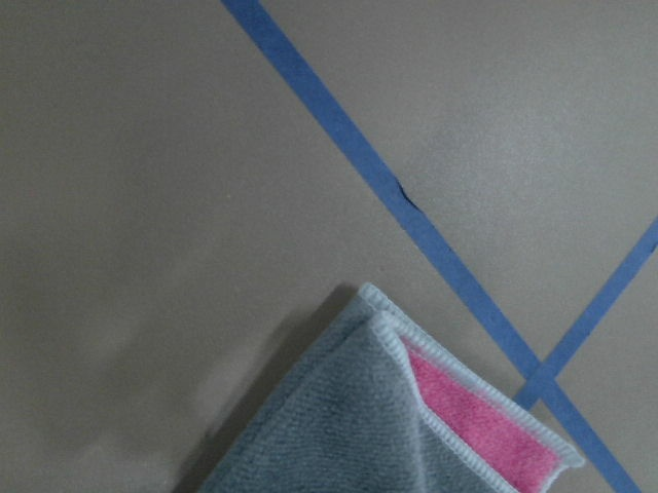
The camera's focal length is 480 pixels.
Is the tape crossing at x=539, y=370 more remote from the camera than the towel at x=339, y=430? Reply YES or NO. YES
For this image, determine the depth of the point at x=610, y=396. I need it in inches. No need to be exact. Looks like 8 inches.
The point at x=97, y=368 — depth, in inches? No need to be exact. Maybe 6 inches.
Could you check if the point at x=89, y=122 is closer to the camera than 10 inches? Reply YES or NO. YES
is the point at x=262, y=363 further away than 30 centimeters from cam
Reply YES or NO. NO
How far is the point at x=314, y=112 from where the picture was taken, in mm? Around 163 millimeters.
